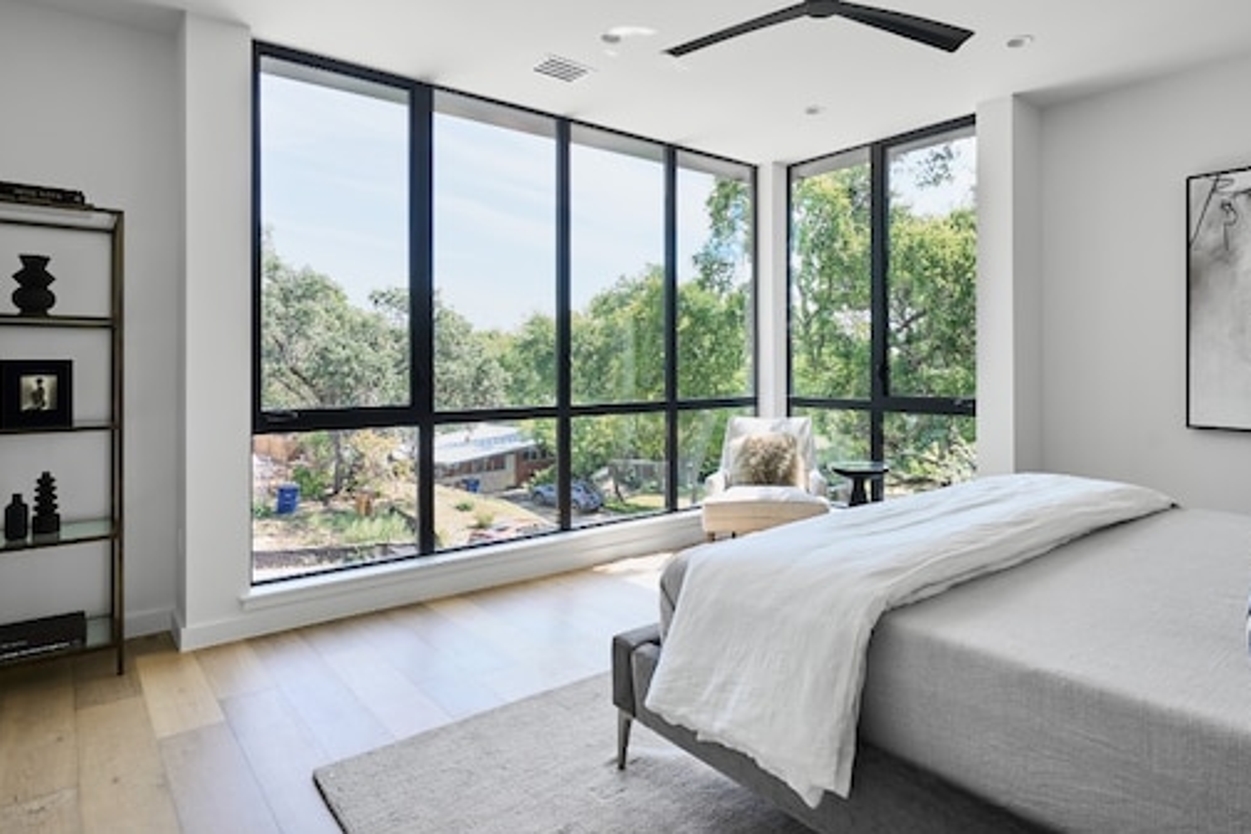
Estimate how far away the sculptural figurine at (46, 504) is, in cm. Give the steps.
Endpoints: (46, 470), (46, 538)
Real span ≈ 26.6 cm
Span in the image = 538 − 470 = 68 px
Focal length ≈ 760 px
Depth = focal length × real span ÷ span in the image = 760 × 26.6 ÷ 68 = 297.3 cm
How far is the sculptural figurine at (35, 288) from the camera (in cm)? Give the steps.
Endpoints: (32, 253), (32, 316)
Real span ≈ 24.1 cm
Span in the image = 316 − 253 = 63 px
Depth = focal length × real span ÷ span in the image = 760 × 24.1 ÷ 63 = 290.7 cm
